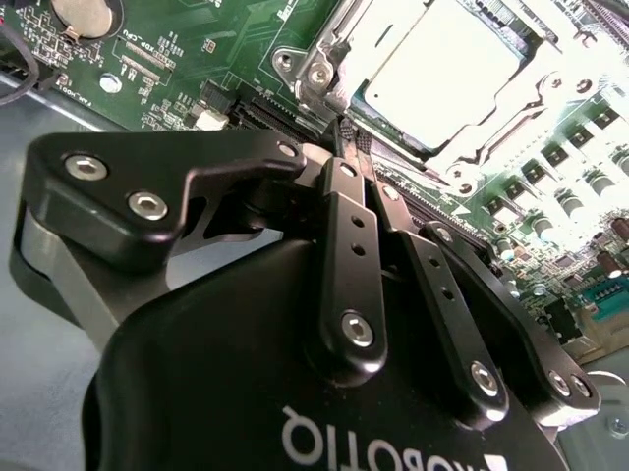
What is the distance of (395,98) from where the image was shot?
14.1 cm

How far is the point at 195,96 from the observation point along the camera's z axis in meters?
0.153

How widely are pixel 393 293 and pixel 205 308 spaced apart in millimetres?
48

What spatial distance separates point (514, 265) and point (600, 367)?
6.8 centimetres

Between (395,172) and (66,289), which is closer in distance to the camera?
(66,289)

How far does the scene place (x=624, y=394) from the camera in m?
0.180

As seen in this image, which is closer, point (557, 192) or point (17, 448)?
point (557, 192)

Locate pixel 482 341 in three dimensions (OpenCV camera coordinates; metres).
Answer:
(0.038, 0.024, 0.086)

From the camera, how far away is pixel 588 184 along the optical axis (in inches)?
6.60

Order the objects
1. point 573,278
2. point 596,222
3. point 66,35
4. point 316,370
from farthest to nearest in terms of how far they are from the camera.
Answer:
point 573,278, point 596,222, point 66,35, point 316,370

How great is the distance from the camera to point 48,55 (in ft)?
0.479

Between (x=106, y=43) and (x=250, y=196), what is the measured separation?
87mm

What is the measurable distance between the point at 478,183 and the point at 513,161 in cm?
1.6

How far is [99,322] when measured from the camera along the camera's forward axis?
0.228 feet

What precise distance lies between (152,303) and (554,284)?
0.213 metres

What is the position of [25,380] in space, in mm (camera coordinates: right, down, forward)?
(-172, 88, 230)

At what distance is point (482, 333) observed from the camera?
0.109 metres

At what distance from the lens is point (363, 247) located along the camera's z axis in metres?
0.093

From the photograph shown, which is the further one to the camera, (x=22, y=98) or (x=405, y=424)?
(x=22, y=98)

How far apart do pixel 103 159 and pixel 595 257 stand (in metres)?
0.220

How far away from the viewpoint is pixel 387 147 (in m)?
0.160

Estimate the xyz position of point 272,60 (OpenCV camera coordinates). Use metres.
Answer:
(-0.014, -0.063, 0.141)

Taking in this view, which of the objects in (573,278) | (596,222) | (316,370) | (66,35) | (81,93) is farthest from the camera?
(573,278)
